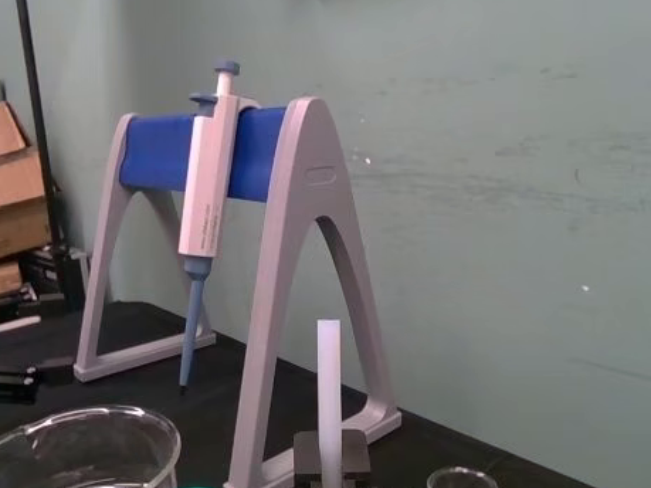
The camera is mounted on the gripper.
The distance between the camera and point <298, 318> comes out to 0.994 m.
Of the two, point <386, 305> and point <204, 24>, the one nearest the camera is point <386, 305>.
The nearer to the camera, of point <216, 273> and point <94, 60>, is point <216, 273>.
Looking through the camera, point <502, 33> is about 0.648 m away.
